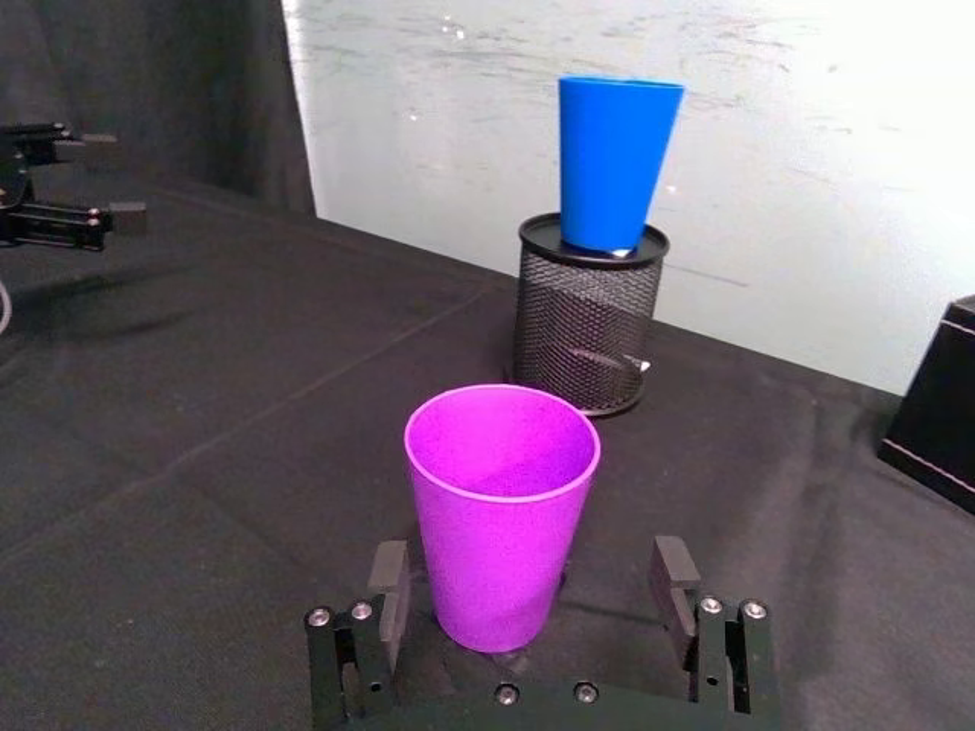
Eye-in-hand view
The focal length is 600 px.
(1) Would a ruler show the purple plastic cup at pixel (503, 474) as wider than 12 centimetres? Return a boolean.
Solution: False
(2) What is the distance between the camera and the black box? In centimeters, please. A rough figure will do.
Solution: About 31 centimetres.
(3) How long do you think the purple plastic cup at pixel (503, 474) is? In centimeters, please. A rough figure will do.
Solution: About 9 centimetres.
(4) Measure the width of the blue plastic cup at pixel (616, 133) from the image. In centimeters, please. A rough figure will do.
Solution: About 5 centimetres.
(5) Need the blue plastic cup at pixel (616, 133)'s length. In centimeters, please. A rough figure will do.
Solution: About 8 centimetres.
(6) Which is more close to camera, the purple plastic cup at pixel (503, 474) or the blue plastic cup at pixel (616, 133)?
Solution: The purple plastic cup.
